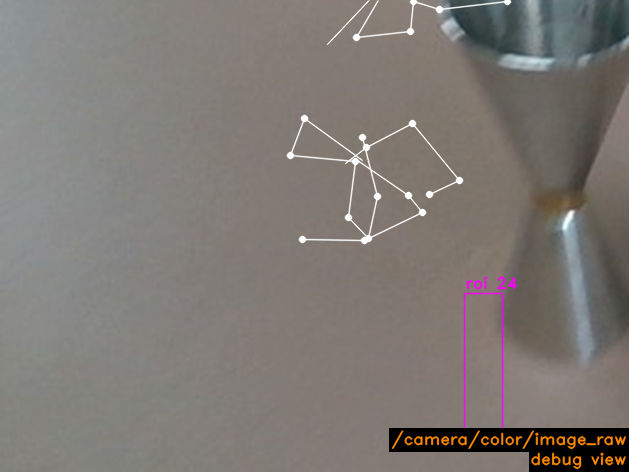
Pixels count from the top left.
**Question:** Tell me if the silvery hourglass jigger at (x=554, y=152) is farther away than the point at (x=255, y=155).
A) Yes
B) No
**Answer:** B)

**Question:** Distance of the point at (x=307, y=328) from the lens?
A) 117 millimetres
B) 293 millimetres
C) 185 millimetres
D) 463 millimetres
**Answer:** B)

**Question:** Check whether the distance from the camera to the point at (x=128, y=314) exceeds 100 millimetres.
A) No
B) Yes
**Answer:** B)

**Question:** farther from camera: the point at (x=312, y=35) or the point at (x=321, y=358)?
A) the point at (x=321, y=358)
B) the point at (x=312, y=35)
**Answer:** B)

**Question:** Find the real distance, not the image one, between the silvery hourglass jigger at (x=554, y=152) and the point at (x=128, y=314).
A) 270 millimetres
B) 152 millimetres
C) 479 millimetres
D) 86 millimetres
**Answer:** B)

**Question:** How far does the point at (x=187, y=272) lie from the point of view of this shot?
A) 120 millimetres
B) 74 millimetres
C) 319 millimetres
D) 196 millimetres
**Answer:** C)

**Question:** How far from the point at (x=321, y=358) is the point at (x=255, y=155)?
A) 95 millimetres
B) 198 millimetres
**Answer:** A)

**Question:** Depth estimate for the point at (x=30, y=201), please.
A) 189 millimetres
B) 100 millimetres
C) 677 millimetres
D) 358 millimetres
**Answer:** D)

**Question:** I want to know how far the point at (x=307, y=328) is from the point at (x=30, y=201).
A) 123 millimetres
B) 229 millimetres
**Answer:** A)

